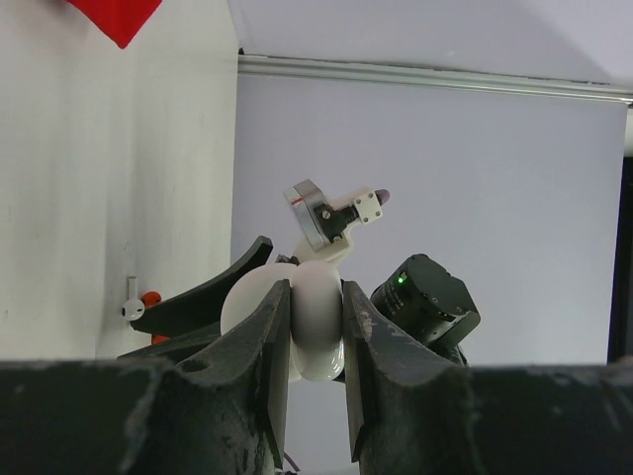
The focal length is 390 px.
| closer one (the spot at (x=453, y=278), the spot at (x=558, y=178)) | the spot at (x=453, y=278) |
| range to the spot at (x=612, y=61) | 79.2 cm |
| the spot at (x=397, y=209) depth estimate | 87.9 cm |
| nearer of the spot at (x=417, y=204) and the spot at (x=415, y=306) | the spot at (x=415, y=306) |
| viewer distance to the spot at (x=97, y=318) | 24.4 cm |
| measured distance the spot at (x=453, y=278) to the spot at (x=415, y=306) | 5.1 cm |
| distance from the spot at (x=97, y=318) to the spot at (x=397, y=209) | 71.8 cm |
